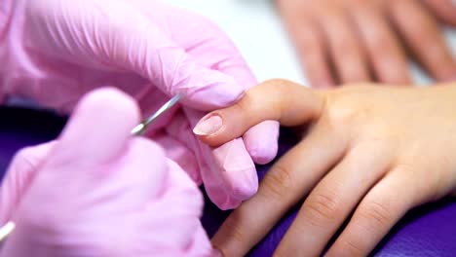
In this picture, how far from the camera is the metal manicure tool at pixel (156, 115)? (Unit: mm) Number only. 336
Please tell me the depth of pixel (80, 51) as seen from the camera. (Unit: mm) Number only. 375
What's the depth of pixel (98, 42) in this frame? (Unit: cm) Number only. 36
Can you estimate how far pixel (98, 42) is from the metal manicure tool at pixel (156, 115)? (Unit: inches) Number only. 2
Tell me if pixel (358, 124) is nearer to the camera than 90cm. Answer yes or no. Yes
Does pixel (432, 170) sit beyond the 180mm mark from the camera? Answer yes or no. Yes
